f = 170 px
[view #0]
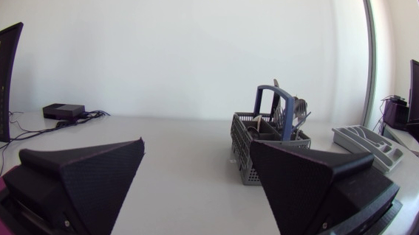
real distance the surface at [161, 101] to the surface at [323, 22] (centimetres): 110
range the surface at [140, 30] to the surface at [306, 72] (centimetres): 92
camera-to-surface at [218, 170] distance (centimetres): 42
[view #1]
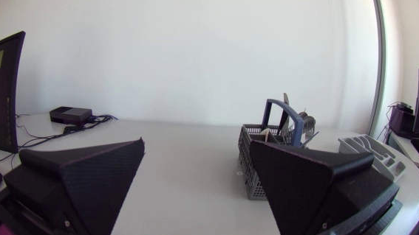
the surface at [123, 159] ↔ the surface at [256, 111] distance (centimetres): 81
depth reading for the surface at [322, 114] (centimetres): 88
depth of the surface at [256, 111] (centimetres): 83
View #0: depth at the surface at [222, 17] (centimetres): 70
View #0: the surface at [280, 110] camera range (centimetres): 44
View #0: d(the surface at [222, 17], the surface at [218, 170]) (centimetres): 68
